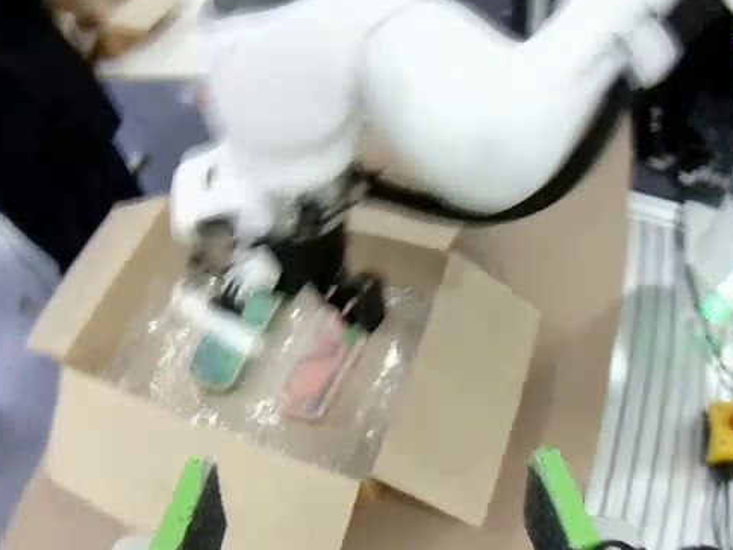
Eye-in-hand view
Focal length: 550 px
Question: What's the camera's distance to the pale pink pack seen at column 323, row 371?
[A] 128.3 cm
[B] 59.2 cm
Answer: B

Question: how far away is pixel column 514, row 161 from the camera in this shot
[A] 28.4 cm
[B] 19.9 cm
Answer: A

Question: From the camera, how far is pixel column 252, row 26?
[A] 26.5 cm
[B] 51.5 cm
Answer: A

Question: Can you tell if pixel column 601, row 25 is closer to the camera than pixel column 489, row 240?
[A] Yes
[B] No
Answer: A

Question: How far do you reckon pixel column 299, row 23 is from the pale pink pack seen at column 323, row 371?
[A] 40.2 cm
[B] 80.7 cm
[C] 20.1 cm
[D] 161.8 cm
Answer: A

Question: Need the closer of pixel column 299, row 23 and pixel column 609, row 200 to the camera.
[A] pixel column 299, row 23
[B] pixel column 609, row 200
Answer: A

